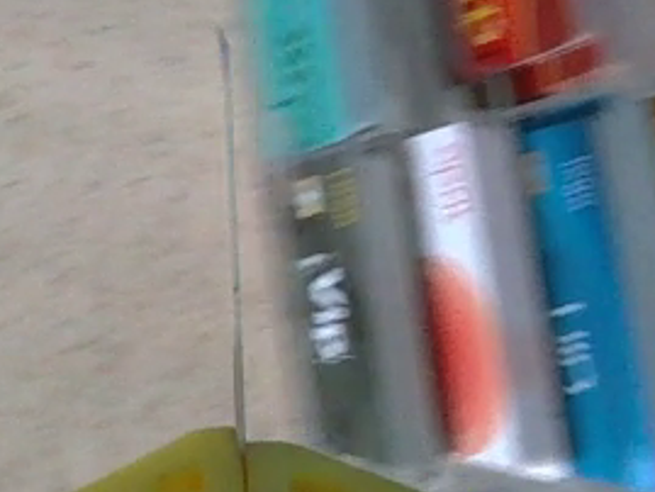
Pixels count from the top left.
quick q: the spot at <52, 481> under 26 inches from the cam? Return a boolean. true
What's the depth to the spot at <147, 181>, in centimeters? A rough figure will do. The spot at <147, 181> sits about 30 centimeters away.
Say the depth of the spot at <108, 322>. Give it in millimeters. It's roughly 299 millimeters from the lens.
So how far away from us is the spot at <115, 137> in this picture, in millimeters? The spot at <115, 137> sits about 300 millimeters away.
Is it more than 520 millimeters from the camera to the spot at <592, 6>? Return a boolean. false
